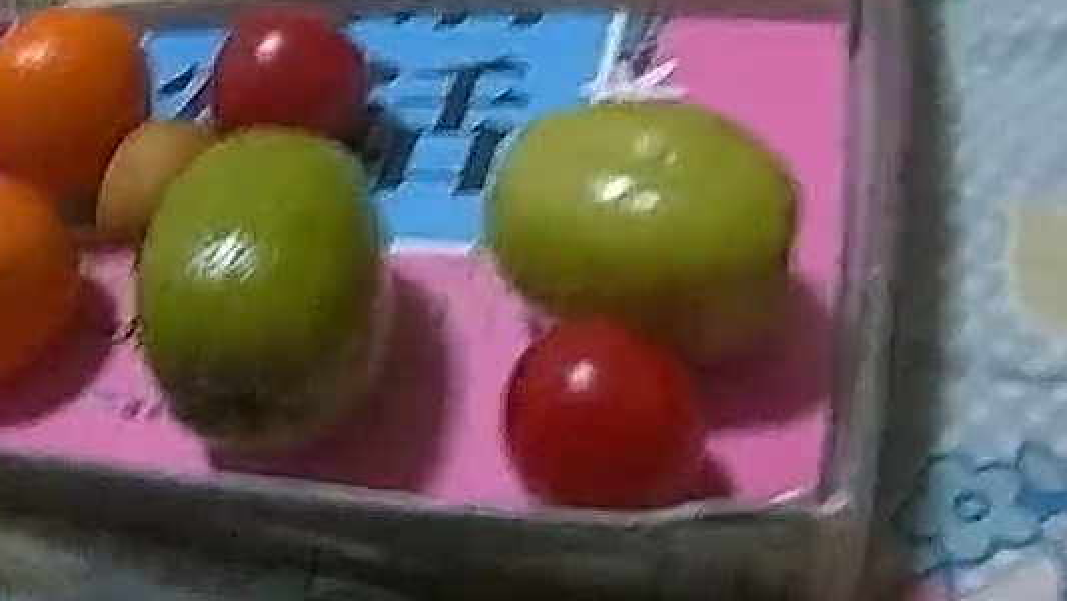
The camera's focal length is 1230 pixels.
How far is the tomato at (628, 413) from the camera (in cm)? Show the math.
True span ≈ 2.6 cm
Edges: (503, 413), (699, 413)
Apparent span = 699 − 503 = 196 px
Distance = focal length × true span ÷ apparent span = 1230 × 2.6 ÷ 196 = 16.3 cm
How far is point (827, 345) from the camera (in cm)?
18.5
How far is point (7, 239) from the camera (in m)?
0.206
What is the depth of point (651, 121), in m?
0.174
